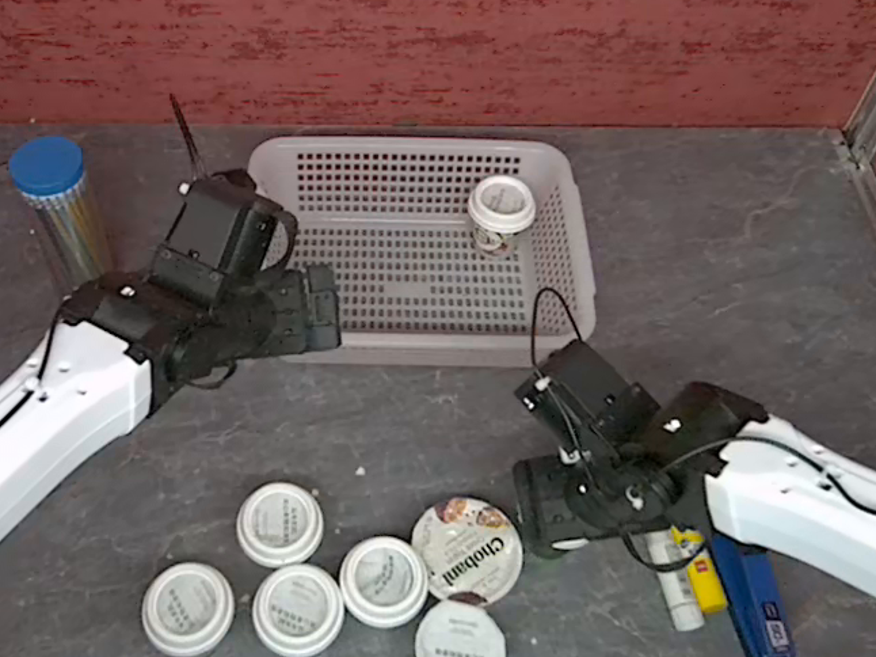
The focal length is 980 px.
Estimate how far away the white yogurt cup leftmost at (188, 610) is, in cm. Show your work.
Edges: (144, 587), (232, 632)
Physical span ≈ 8.1 cm
Span in the image = √((232 - 144)² + (632 - 587)²) = 99 px
Distance from the camera = focal length × physical span / span in the image = 980 × 8.1 / 99 = 80.2 cm
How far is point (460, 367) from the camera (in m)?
1.023
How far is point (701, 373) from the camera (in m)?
1.012
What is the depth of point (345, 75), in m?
1.212
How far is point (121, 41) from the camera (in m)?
1.171
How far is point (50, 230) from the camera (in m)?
0.961
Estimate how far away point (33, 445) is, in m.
0.503
